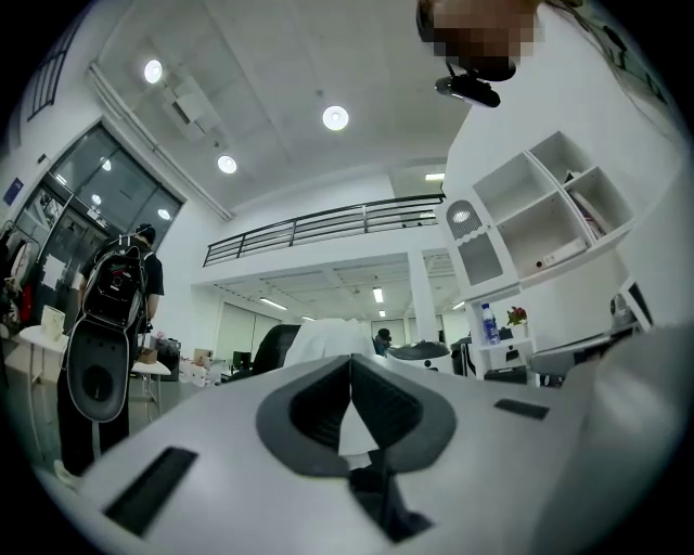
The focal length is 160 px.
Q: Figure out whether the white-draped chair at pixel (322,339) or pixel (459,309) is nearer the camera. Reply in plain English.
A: Pretty sure it's the white-draped chair at pixel (322,339).
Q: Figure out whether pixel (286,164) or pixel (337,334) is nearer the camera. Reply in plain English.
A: Pretty sure it's pixel (337,334).
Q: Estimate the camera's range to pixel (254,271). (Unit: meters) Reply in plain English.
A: Estimated at 3.03 metres.
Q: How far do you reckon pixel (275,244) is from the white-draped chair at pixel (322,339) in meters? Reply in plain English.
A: That's roughly 3.46 metres.
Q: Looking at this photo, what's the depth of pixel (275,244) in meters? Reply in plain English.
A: About 3.38 metres.
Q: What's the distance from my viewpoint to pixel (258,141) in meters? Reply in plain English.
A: That's 3.00 metres.
